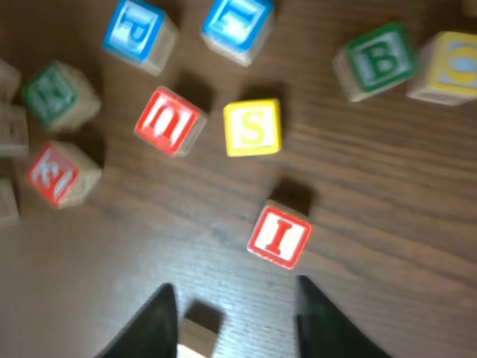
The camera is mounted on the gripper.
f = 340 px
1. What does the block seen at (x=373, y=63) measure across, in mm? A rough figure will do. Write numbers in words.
forty-two millimetres
